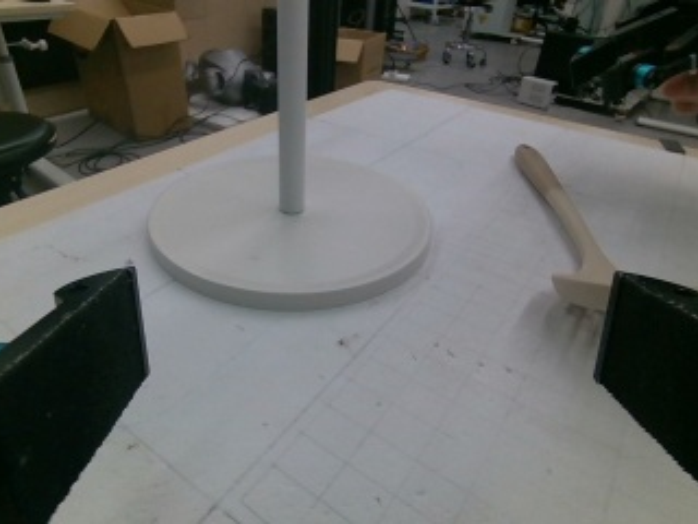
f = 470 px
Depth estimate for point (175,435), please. 19.8 cm.
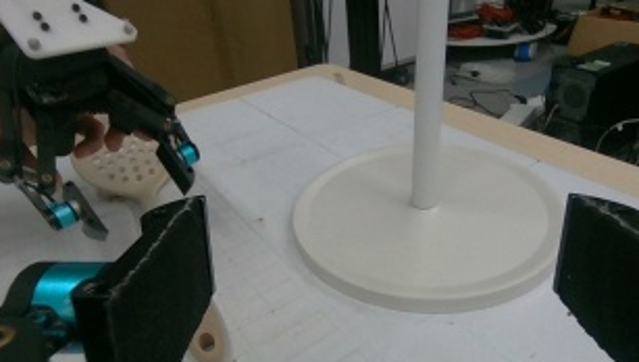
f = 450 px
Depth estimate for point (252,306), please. 28.8 cm.
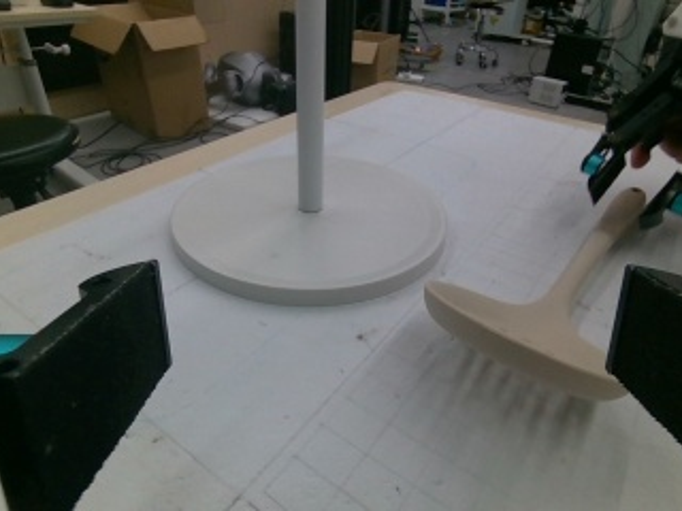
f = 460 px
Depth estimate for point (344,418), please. 21.1 cm.
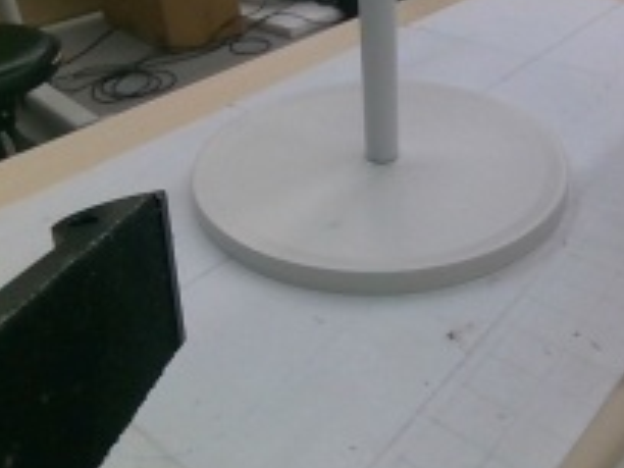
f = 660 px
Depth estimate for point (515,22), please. 58.0 cm.
